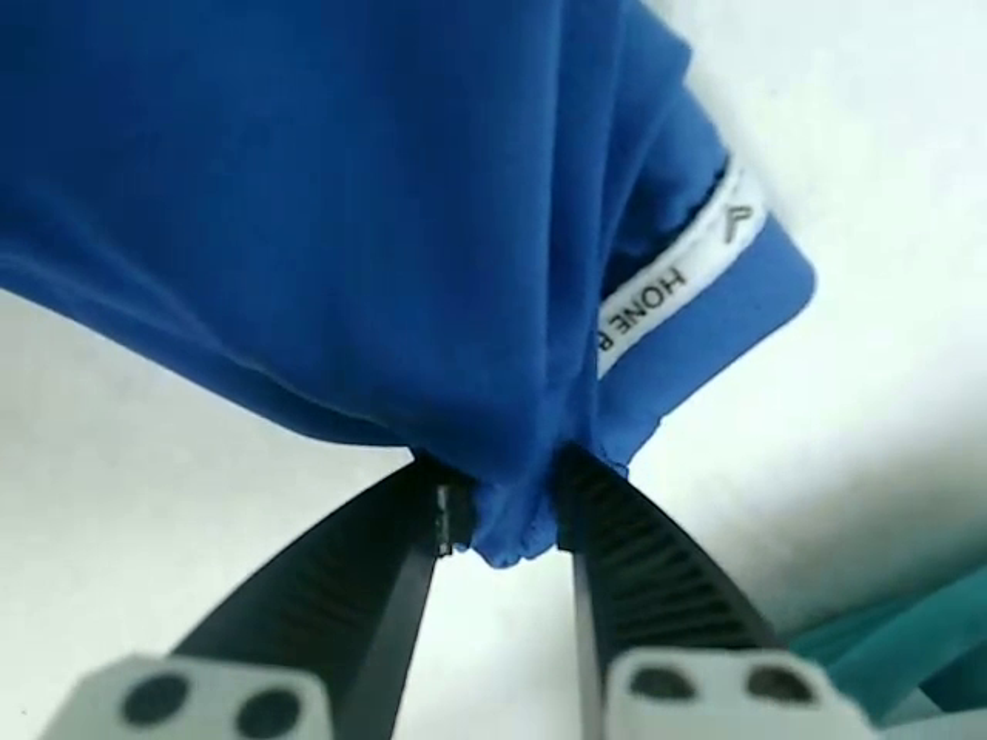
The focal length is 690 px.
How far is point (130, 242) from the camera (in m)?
0.114
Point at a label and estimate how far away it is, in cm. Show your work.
Location: (663, 295)
Opposite edges: (596, 364), (756, 183)
Apparent size = sqrt((756 - 596)^2 + (364 - 183)^2) = 242 px
Physical size: about 3.7 cm
Distance from the camera = focal length * physical size / apparent size = 690 * 3.7 / 242 = 10.5 cm
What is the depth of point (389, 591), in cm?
9.4
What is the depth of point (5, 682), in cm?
16.0
